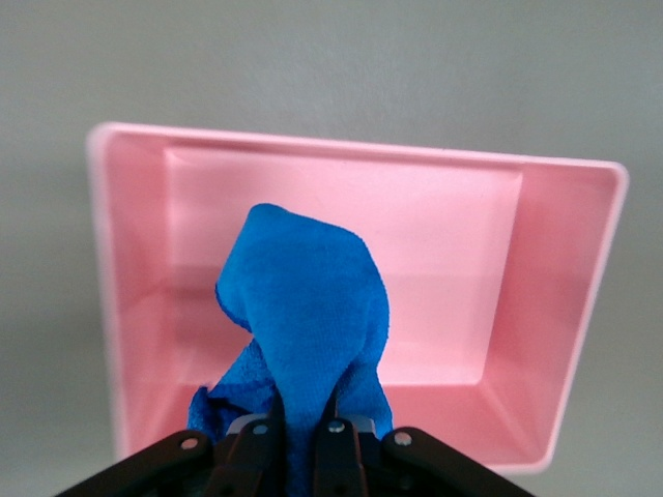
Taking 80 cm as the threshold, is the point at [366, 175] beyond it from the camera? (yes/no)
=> No.
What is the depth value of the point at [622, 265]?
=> 37.5 cm.
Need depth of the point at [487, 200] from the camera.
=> 34.2 cm.
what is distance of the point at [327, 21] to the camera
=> 29.0 cm.
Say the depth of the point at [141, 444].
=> 30.0 cm.
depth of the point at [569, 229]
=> 28.4 cm.
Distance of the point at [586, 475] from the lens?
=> 45.0 cm.
